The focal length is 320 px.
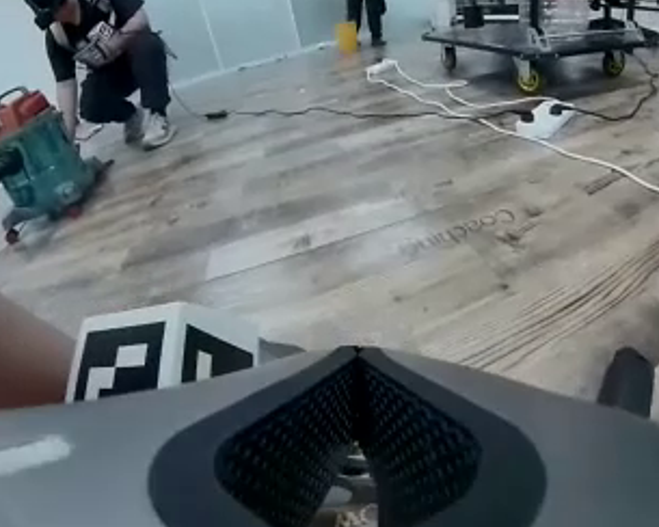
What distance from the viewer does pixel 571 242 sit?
40.9 centimetres

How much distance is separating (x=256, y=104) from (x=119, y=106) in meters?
0.770

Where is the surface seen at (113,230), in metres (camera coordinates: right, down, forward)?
(-0.577, -0.067, 0.803)

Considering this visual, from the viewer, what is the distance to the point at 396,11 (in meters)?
3.532

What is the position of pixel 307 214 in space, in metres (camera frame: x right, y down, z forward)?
(-0.043, -0.094, 0.640)

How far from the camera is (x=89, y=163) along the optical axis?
1.095 metres

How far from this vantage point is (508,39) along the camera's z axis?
858 mm

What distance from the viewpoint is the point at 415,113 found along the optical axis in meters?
0.952

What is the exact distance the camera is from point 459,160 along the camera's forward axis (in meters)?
0.660

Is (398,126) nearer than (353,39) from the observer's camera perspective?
Yes

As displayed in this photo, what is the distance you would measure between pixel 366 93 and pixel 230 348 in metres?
1.361

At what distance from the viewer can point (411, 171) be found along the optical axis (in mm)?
668

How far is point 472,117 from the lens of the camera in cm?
81.6

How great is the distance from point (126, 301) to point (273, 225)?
307mm

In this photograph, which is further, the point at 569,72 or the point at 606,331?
the point at 569,72

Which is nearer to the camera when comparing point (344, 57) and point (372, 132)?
point (372, 132)

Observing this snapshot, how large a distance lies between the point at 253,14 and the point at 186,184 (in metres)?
3.778

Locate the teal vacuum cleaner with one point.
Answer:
(35,165)
